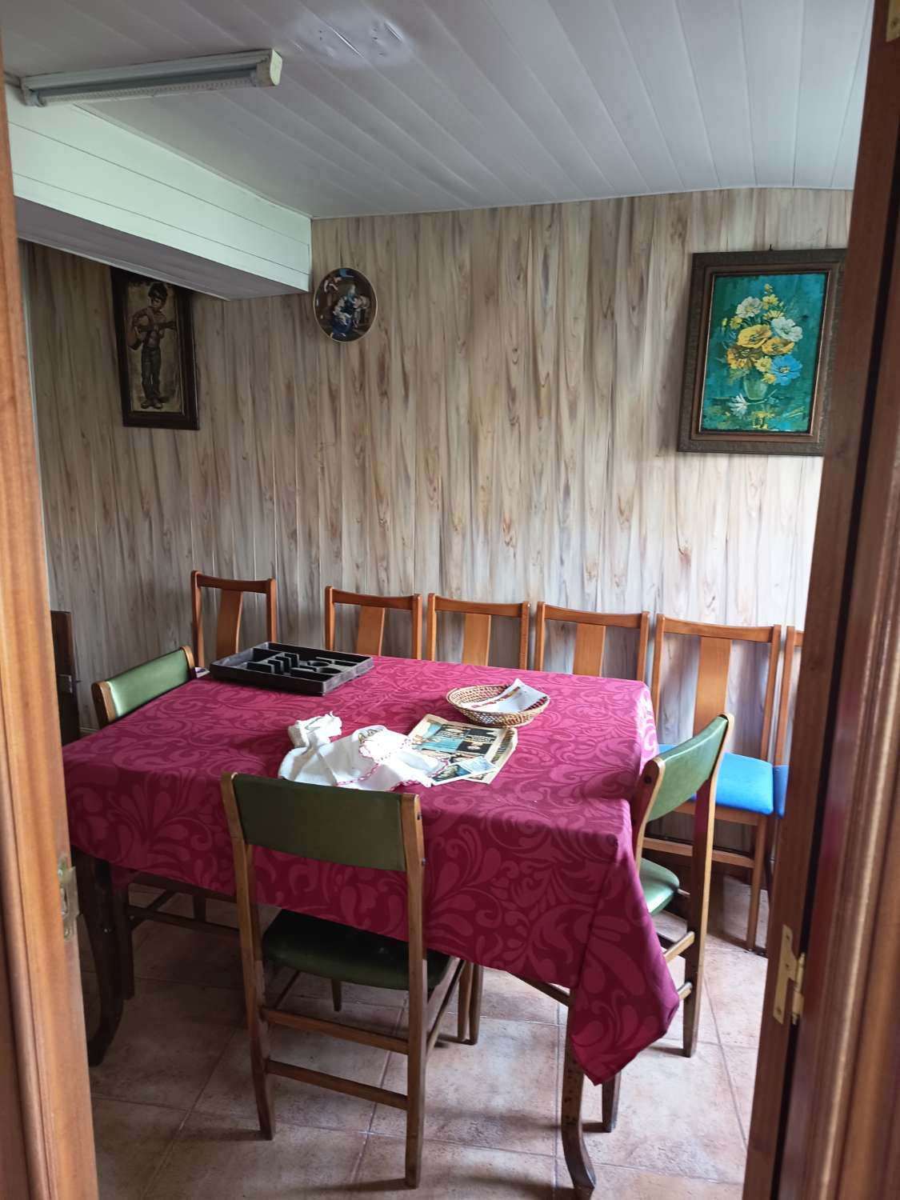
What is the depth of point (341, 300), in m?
2.879
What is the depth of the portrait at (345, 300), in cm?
289.2
